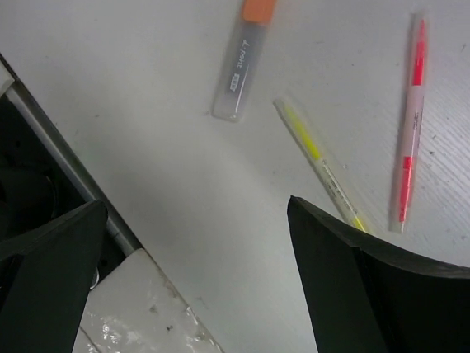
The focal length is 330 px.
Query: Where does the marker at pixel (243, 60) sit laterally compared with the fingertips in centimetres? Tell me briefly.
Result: Looks like 3.3 centimetres right.
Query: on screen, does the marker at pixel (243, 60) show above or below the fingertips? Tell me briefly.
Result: In the picture, the marker at pixel (243, 60) is above the fingertips.
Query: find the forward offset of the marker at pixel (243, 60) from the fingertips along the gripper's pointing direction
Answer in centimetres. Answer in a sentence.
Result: That'd be 13.6 centimetres.
